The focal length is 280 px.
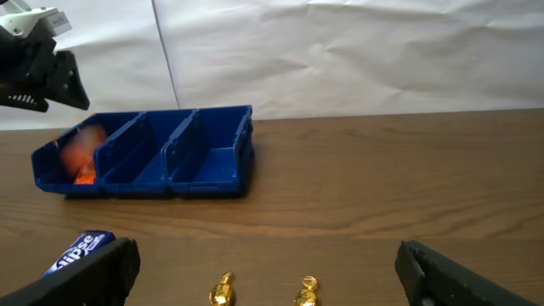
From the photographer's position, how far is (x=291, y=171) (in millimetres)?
439

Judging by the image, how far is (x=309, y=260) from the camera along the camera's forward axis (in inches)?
11.47

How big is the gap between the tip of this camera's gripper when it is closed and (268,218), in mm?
256

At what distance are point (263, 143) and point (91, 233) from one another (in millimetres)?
306

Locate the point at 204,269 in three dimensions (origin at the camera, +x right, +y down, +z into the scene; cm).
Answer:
(-7.0, 12.0, 29.4)

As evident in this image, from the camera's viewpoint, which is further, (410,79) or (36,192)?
(410,79)

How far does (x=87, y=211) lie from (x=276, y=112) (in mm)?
385

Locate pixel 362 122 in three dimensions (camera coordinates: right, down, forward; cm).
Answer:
(18.7, -6.7, 56.5)

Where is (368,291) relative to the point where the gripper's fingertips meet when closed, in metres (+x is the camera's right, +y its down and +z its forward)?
(0.091, 0.095, 0.158)

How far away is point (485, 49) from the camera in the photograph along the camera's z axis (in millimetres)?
503

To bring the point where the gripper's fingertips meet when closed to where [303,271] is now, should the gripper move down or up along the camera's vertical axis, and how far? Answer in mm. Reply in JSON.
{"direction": "down", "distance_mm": 87}

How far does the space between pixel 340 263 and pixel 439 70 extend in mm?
444

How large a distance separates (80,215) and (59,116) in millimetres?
409

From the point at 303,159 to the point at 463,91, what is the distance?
14.16 inches

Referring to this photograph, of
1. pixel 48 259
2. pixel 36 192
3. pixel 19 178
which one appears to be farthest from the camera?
pixel 19 178

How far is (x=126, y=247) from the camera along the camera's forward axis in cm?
9.0

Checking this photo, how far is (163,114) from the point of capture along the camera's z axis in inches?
19.41

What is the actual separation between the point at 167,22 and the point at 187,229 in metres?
0.406

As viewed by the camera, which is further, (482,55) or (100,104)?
(100,104)

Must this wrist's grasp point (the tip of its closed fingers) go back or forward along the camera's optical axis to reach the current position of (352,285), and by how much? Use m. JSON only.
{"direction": "forward", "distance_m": 0.164}

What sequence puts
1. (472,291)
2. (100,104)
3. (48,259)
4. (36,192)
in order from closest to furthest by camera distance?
(472,291)
(48,259)
(36,192)
(100,104)

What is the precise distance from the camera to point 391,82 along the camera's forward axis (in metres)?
0.548

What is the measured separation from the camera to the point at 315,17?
19.81 inches

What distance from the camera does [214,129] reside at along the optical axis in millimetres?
495

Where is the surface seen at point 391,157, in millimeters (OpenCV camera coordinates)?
(195, 3, 448)

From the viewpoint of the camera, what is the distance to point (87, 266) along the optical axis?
7.3 centimetres

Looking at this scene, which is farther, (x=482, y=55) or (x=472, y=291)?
(x=482, y=55)
